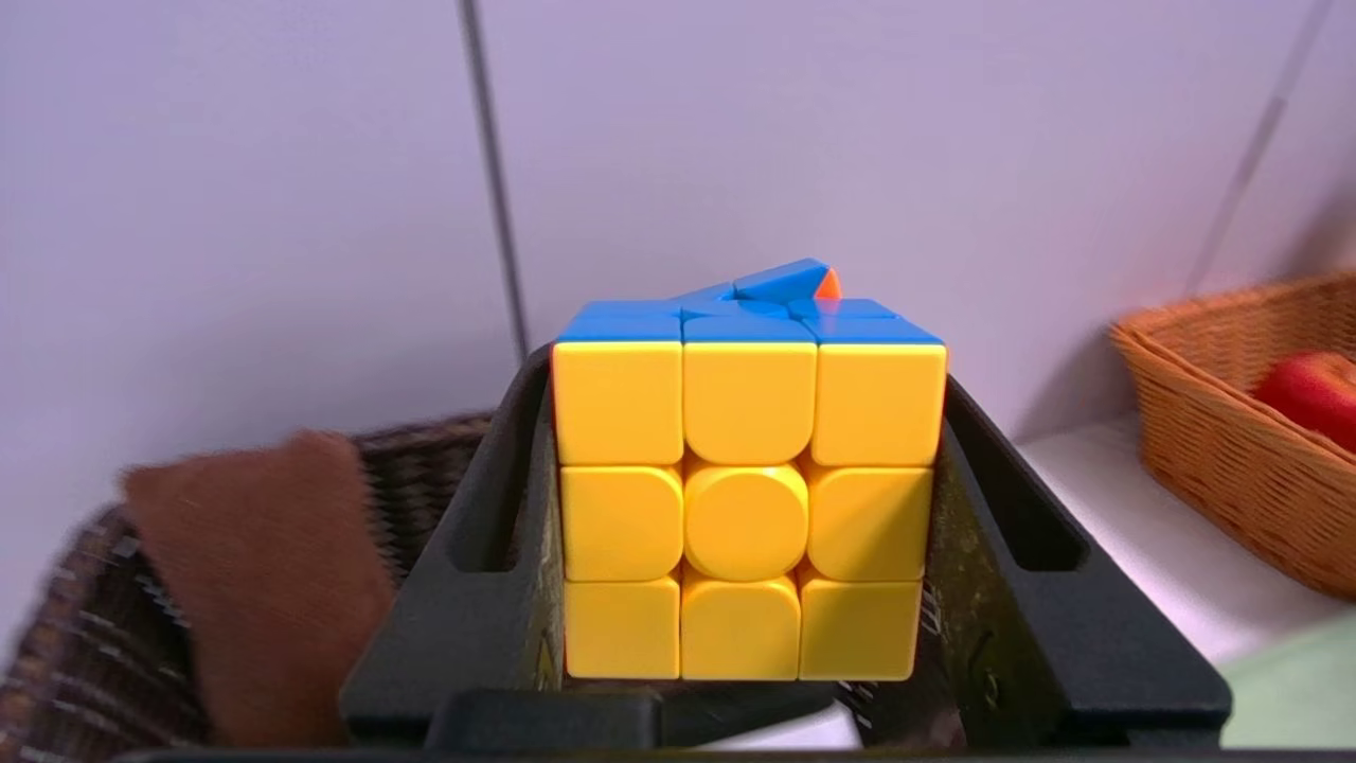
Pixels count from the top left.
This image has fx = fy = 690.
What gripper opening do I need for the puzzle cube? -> approx. 0.8 inches
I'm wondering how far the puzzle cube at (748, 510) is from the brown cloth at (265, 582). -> approx. 6.9 inches
